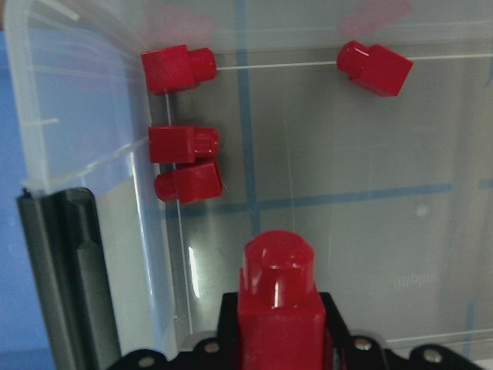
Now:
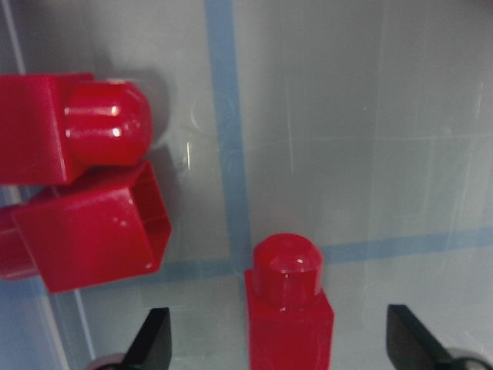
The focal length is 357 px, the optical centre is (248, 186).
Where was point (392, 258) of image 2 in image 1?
[321, 205]
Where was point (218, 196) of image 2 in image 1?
[242, 173]
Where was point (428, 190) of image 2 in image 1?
[335, 173]
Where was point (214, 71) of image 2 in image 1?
[242, 122]
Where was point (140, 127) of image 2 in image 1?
[216, 144]
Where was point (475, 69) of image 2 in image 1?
[350, 121]
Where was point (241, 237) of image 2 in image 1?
[252, 192]
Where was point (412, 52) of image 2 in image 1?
[322, 114]
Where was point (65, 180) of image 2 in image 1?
[192, 161]
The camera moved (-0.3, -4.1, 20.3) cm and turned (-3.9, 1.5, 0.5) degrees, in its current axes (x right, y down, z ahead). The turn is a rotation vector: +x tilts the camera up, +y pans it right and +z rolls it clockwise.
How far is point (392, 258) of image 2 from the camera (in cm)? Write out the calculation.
In image 1: (321, 205)
Lens distortion: small
Without the rotation = (321, 205) rotated by (3.9, -1.5, -0.5) degrees = (311, 180)
Parallax in x = 311 − 392 = -81 px
Pixels from centre = 311 − 248 = 63 px
Depth = (focal length × move right − pixels from centre × move ahead) ÷ parallax = (357 × (-0.3) − 63 × 20.3) ÷ (-81) = (-107.1 − 1278.9) ÷ (-81) = -1386 ÷ (-81) = 17.1 cm
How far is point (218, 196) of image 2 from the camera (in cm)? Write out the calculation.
In image 1: (242, 173)
Lens distortion: small
Without the rotation = (242, 173) rotated by (3.9, -1.5, -0.5) degrees = (232, 149)
Parallax in y = 149 − 196 = -47 px
Pixels from centre = 149 − 186 = -37 px
Depth = (focal length × move down − pixels from centre × move ahead) ÷ parallax = (357 × (-4.1) − (-37) × 20.3) ÷ (-47) = (-1463.7 − (-751.1)) ÷ (-47) = -712.6 ÷ (-47) = 15.2 cm
